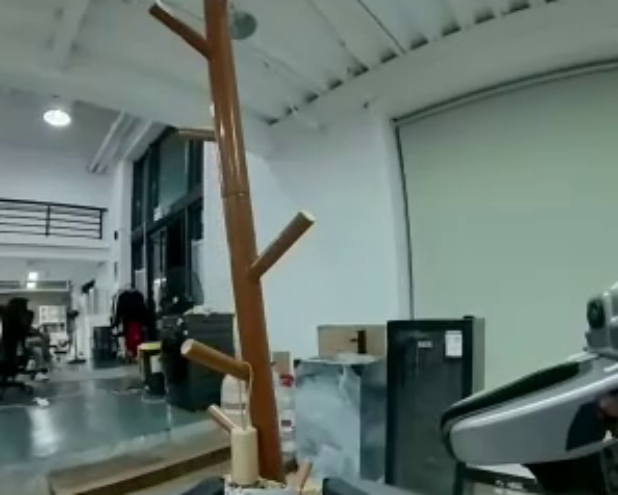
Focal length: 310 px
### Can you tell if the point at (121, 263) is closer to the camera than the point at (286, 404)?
No

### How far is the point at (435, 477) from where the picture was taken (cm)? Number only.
108

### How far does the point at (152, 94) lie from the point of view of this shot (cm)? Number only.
208

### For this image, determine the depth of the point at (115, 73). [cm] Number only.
186

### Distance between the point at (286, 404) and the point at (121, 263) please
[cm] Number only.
521

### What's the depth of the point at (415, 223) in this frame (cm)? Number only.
226

